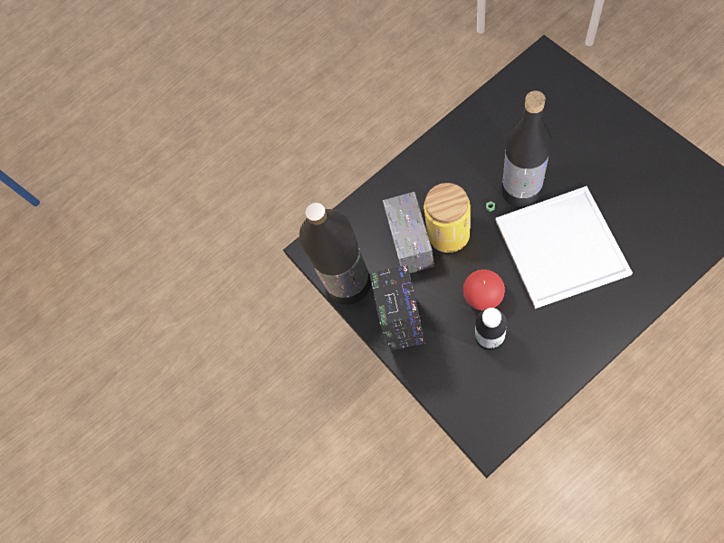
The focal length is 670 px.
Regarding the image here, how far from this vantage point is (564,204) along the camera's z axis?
4.251 feet

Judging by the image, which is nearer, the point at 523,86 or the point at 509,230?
the point at 509,230

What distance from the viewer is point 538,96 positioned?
1.047m

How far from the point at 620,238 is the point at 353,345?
0.983 meters

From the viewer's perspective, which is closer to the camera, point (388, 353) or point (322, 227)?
point (322, 227)

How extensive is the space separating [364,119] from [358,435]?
108.6 cm

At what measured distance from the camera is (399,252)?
1223mm

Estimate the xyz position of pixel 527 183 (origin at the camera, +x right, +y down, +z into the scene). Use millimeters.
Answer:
(301, -161, 1218)

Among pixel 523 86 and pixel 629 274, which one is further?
pixel 523 86

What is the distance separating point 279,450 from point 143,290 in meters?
0.717

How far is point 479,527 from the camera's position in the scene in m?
1.804

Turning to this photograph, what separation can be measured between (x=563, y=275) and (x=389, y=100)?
4.269 feet

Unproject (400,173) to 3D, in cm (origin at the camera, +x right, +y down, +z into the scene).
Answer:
(7.9, -20.3, 137.7)

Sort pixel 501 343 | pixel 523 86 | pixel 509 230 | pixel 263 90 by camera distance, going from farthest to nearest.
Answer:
1. pixel 263 90
2. pixel 523 86
3. pixel 509 230
4. pixel 501 343

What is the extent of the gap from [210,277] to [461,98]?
1.054 m

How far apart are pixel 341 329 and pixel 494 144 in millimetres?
892

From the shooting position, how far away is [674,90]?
2.204 meters

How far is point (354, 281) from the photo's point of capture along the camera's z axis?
3.924ft

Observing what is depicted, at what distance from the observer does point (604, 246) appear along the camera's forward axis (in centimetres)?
125.2

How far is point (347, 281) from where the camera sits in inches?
46.64

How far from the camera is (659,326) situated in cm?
193.0

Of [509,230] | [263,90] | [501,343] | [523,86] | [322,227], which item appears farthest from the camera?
[263,90]

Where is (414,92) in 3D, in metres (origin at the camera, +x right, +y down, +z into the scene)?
(0.183, -0.630, 2.353)
